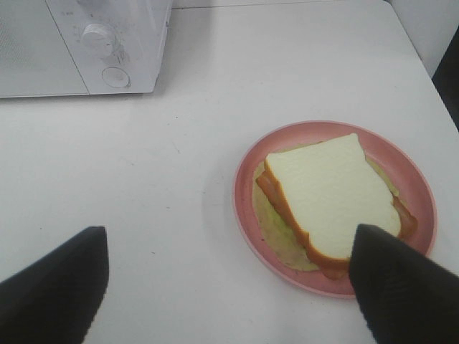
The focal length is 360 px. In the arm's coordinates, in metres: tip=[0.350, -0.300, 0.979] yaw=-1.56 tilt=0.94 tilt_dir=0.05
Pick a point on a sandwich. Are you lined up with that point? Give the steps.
Sandwich: at (327, 190)
Going straight down, the gripper lands at: (238, 339)
Offset right in the picture ≈ 0.091 m
Offset up in the picture ≈ 0.126 m
Picture right, in the arm's axes = (cos(yaw), sin(yaw)) = (cos(-1.56), sin(-1.56)) = (0.011, -1.000)
Picture up, in the arm's axes = (-sin(yaw), cos(yaw)) = (1.000, 0.011)
Move = offset right × picture right + offset up × picture up = 0.091 × (0.011, -1.000) + 0.126 × (1.000, 0.011) = (0.127, -0.090) m
New position = tip + move = (0.350, -0.300) + (0.127, -0.090) = (0.477, -0.390) m
Distance to move = √(0.127² + (-0.090)²) = 0.156 m
Lined up (within 0.02 m)? 0.156 ≥ 0.02, so no
